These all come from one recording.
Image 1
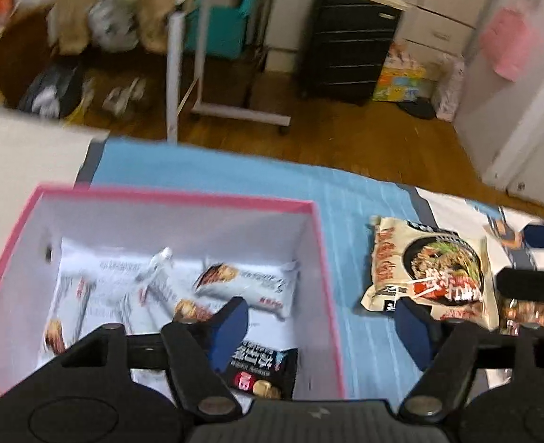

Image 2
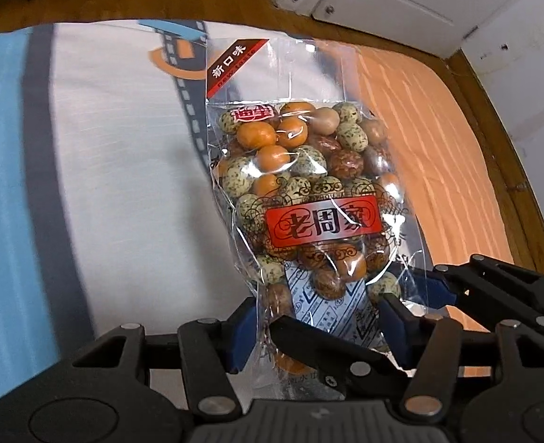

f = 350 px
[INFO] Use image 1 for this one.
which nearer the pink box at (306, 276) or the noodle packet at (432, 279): The pink box.
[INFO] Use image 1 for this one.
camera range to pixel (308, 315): 30.7 cm.
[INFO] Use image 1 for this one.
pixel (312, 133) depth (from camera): 134.5 cm.
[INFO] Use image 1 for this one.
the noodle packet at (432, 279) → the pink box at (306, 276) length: 16.4 cm.
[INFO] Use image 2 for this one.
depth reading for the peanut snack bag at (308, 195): 15.9 cm.
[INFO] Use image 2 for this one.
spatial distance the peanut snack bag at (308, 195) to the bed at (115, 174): 18.2 cm.
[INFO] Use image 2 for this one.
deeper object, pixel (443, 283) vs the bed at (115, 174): The bed at (115, 174).
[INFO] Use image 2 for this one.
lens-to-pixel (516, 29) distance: 115.7 cm.
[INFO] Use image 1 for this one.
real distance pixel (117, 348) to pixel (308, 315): 24.3 cm.
